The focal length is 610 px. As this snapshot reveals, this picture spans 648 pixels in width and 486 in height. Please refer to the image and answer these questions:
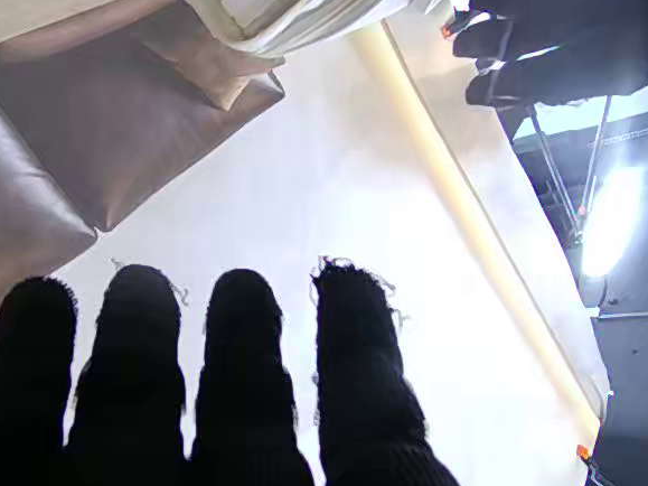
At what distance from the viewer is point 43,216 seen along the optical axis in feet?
1.811

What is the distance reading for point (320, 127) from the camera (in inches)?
37.94

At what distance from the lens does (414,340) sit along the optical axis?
3.278ft

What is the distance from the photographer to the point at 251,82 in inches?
34.04

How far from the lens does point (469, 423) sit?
1038 millimetres

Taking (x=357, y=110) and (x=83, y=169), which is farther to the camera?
(x=357, y=110)

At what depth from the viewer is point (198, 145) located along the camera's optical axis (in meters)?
0.749

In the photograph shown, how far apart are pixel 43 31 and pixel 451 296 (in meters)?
0.793

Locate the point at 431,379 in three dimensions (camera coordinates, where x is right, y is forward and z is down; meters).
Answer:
(0.158, 1.007, 0.209)

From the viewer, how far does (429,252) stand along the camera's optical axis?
3.651ft

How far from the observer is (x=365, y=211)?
991 mm

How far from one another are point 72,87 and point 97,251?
187 millimetres

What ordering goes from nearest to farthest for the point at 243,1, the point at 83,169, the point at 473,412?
the point at 243,1, the point at 83,169, the point at 473,412

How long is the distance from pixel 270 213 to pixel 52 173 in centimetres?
31.5

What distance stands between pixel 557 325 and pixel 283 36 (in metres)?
1.212

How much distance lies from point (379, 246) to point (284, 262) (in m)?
0.232

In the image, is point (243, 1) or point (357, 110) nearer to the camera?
point (243, 1)

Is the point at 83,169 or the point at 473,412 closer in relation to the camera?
the point at 83,169

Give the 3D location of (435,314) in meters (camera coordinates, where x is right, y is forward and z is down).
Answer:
(0.176, 1.071, 0.115)

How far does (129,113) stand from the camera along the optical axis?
675mm

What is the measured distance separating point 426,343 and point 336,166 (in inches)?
12.44

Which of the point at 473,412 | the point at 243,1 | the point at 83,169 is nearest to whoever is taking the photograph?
the point at 243,1

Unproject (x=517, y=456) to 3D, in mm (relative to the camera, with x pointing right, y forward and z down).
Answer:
(310, 1109, 351)
